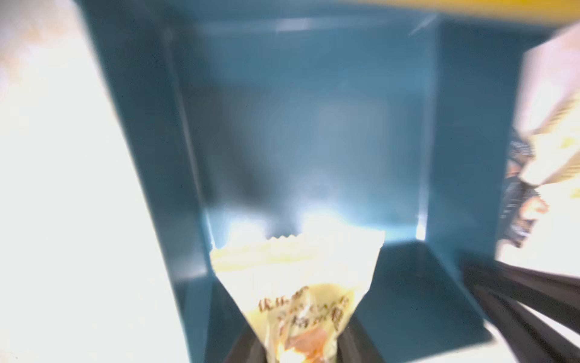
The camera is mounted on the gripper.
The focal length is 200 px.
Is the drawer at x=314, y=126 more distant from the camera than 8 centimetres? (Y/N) Y
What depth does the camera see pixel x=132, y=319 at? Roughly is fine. 20 centimetres
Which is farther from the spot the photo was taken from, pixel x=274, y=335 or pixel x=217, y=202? pixel x=217, y=202
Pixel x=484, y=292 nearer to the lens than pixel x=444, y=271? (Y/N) Y
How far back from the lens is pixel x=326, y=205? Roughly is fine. 18 centimetres
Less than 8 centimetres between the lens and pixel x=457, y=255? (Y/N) N
